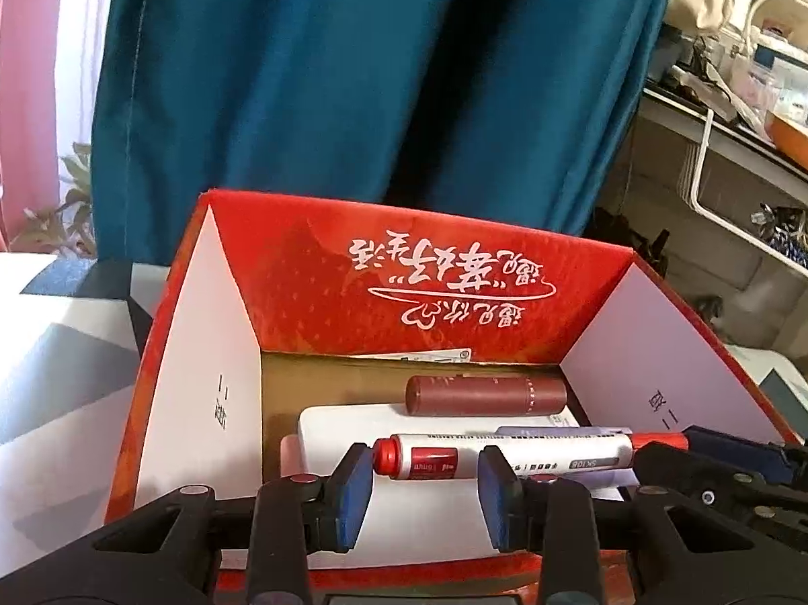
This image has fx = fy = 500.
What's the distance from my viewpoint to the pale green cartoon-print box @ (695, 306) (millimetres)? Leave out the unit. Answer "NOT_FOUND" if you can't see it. NOT_FOUND
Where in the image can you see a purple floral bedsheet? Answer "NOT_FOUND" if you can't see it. NOT_FOUND
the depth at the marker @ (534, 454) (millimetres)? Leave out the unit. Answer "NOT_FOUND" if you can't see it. 165
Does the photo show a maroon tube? Yes.
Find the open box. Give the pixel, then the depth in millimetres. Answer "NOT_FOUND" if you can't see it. (433, 273), 329 mm
